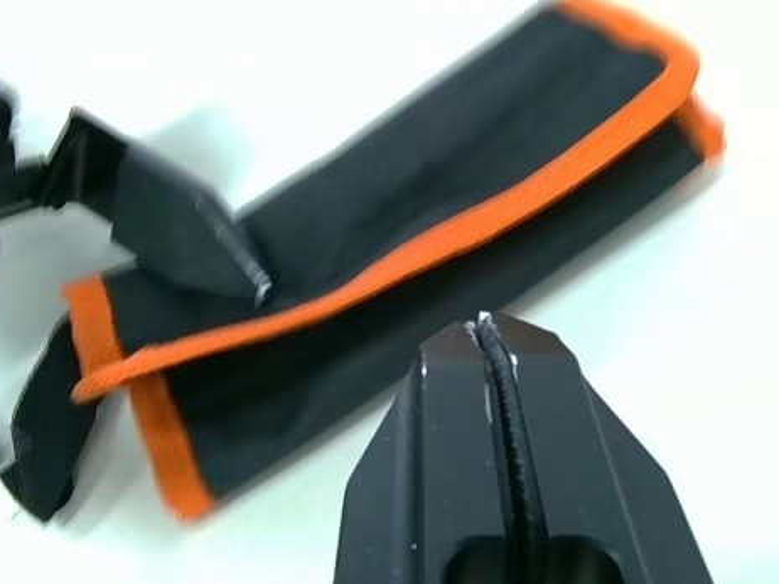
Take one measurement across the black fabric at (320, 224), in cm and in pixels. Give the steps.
True size ≈ 16.0 cm
Opposite edges: (122, 346), (612, 46)
Size in the image = √((612 - 122)² + (346 - 46)²) = 575 px
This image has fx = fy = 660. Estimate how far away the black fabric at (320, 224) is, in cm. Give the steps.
Depth = focal length × true size / size in the image = 660 × 16.0 / 575 = 18.4 cm
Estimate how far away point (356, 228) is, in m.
0.18
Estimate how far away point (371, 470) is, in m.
0.07
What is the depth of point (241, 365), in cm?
17.1
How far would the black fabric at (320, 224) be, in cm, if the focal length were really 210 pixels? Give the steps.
Depth = focal length × true size / size in the image = 210 × 16.0 / 575 = 5.8 cm
